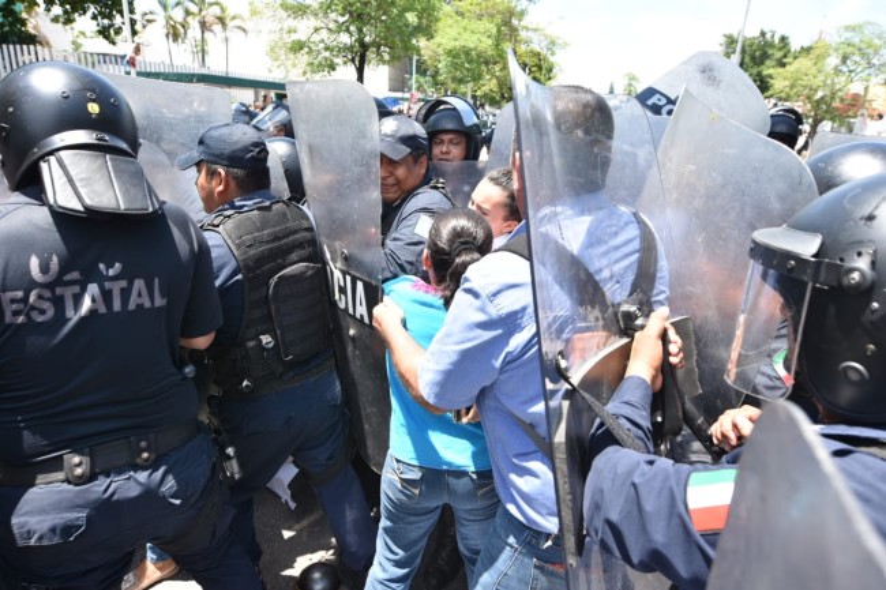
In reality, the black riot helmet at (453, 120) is 0.29 meters wide.
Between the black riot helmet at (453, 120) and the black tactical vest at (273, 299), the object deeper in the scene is the black riot helmet.
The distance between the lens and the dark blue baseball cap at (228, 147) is 1.88 meters.
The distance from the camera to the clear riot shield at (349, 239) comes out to 1.82 meters.
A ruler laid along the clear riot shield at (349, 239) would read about 1.02 meters.
